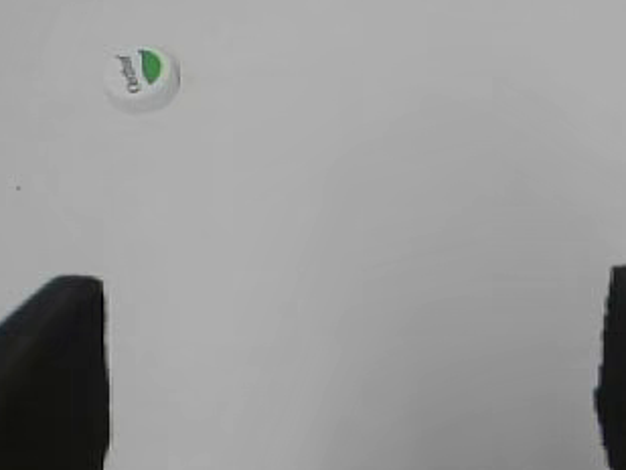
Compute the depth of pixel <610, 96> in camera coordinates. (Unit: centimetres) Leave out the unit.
41.4
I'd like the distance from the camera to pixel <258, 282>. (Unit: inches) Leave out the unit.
15.2
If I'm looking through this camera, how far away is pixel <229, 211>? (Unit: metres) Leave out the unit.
0.402
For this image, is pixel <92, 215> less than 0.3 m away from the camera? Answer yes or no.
No.
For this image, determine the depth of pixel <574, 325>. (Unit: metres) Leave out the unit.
0.365
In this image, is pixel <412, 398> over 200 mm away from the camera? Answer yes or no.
Yes.
